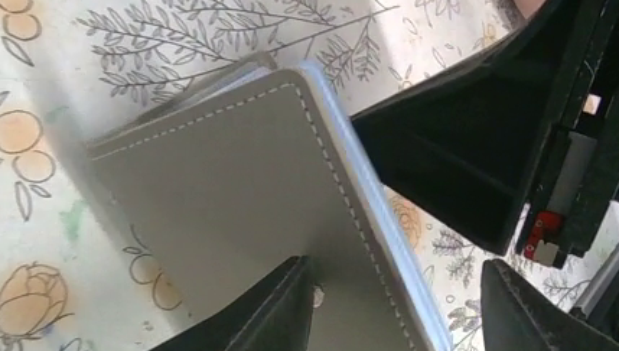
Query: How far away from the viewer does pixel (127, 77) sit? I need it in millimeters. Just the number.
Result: 198
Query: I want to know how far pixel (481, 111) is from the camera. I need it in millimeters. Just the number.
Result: 191
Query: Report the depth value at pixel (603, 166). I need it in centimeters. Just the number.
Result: 16.7
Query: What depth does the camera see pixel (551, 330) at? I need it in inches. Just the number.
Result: 3.6
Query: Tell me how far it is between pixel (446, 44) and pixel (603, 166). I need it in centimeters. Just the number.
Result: 16.7
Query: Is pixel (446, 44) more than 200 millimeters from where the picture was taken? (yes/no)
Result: Yes.
